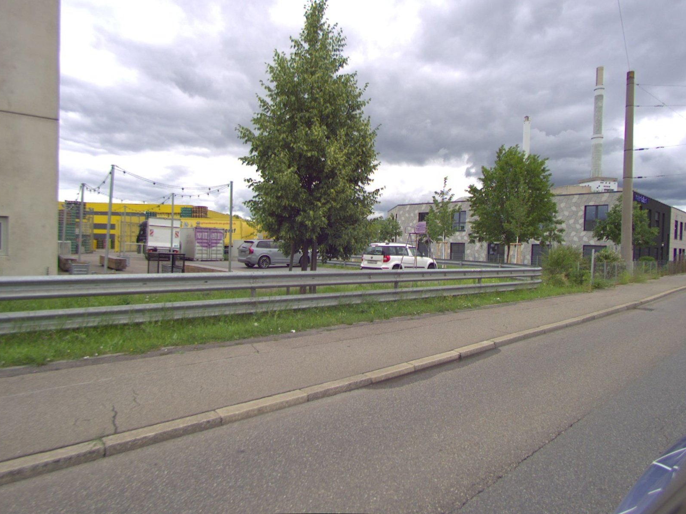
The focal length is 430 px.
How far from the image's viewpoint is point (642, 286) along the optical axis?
19.6 meters

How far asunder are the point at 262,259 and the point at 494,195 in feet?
57.0

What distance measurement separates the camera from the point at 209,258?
111 ft

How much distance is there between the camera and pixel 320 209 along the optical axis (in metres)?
9.02

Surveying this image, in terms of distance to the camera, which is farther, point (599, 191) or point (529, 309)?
point (599, 191)

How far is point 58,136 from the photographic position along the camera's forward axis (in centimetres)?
909

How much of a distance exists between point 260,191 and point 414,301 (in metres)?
4.48

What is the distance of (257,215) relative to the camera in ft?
29.8

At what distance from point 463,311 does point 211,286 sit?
5.70 metres

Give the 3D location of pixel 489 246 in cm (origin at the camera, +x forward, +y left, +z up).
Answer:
(5046, -1702, 124)

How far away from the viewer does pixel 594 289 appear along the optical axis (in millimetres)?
16875

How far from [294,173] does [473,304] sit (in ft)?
17.7

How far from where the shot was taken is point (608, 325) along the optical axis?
31.4 ft

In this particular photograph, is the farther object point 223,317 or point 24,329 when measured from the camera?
point 223,317

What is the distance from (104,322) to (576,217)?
46652 millimetres

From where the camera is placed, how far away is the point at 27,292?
17.9ft

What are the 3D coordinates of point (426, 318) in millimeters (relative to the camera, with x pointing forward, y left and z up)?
(8714, -1674, -1206)

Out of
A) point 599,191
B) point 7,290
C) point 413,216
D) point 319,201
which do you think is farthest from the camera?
point 413,216

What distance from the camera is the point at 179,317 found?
680 cm

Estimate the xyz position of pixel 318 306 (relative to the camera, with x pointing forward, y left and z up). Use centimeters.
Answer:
(873, 51, -97)

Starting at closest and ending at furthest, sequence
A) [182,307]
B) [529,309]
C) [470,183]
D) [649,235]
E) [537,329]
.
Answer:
[182,307]
[537,329]
[529,309]
[470,183]
[649,235]

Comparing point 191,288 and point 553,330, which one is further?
point 553,330

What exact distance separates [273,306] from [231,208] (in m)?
4.93
